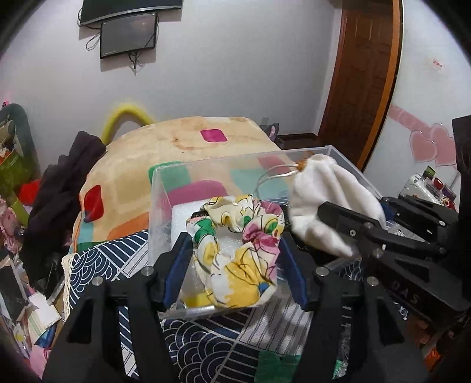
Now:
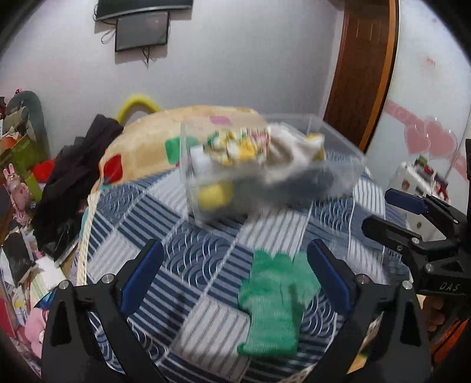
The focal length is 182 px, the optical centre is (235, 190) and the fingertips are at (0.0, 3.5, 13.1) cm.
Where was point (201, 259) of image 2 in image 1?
[196, 358]
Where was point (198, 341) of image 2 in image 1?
out of view
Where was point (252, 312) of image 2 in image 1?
out of view
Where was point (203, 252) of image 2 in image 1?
[198, 351]
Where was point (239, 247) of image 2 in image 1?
[241, 344]
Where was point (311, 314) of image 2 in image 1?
out of view
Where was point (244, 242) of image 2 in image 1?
[246, 340]
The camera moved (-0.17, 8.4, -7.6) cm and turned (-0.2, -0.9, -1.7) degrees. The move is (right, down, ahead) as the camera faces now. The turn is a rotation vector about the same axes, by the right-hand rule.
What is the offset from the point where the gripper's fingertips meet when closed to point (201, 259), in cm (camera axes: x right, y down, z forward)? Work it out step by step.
In image 1: (196, 358)
Lens distortion: too large to triangulate
Depth by eye ≈ 18.9 cm
Right of the camera ≈ -3.9 cm
Down from the camera ≈ 7.7 cm
Offset = (right, down, depth) - fingertips = (-3.9, 7.7, 18.9) - (0.0, 3.5, 13.1) = (-3.9, 4.2, 5.8) cm
Between the fingers? no
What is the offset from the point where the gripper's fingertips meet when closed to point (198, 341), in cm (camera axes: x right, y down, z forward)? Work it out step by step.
In image 1: out of view, so can't triangulate
Depth by eye ≈ 12.4 cm
Right of the camera ≈ -3.5 cm
Down from the camera ≈ 14.2 cm
Offset = (right, down, depth) - fingertips = (-3.5, 14.2, 12.4) - (0.0, 3.5, 13.1) = (-3.5, 10.7, -0.7) cm
Between the fingers? no
